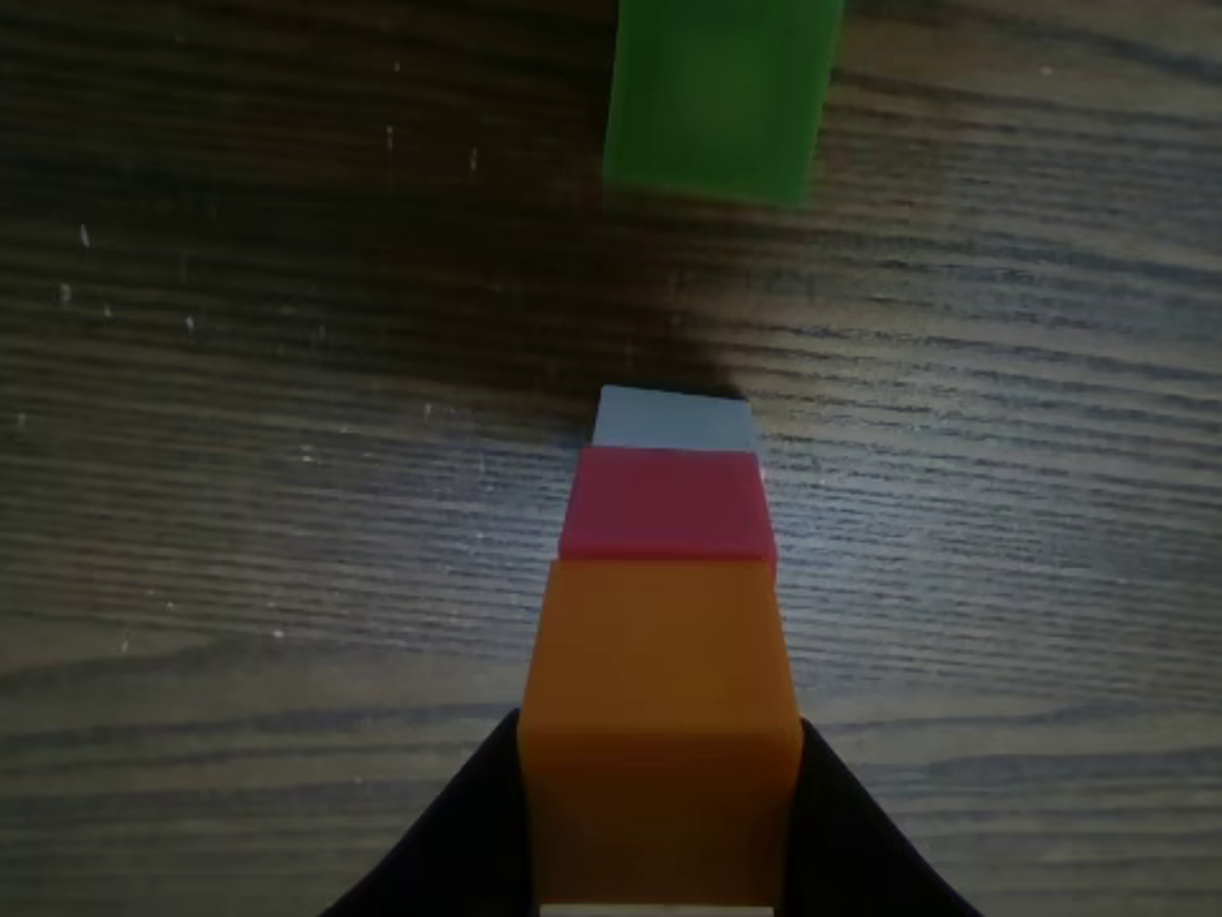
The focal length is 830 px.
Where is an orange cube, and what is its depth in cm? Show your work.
Position in the image: (660, 714)
Opposite edges: (520, 733), (800, 733)
Size in the image = 800 − 520 = 280 px
Real size ≈ 2.7 cm
Depth = focal length × real size ÷ size in the image = 830 × 2.7 ÷ 280 = 8.0 cm
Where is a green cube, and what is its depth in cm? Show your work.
Position in the image: (724, 62)
Opposite edges: (615, 81), (823, 104)
Size in the image = √((823 − 615)² + (104 − 81)²) = 209 px
Real size ≈ 2.5 cm
Depth = focal length × real size ÷ size in the image = 830 × 2.5 ÷ 209 = 9.9 cm
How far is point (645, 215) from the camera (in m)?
0.130
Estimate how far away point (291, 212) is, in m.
0.130
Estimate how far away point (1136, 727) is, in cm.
17.3
